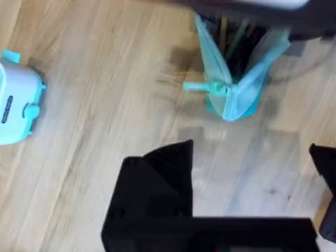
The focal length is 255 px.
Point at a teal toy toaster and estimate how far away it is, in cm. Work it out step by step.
Pixel: (0, 98)
Edge pixels: (9, 50), (9, 143)
Size in pixels = 143 - 50 = 93 px
Real size ≈ 15.2 cm
Depth = focal length · real size / size in pixels = 255 · 15.2 / 93 = 41.7 cm
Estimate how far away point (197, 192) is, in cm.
42.6
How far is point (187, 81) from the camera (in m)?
0.420
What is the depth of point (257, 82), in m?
0.367
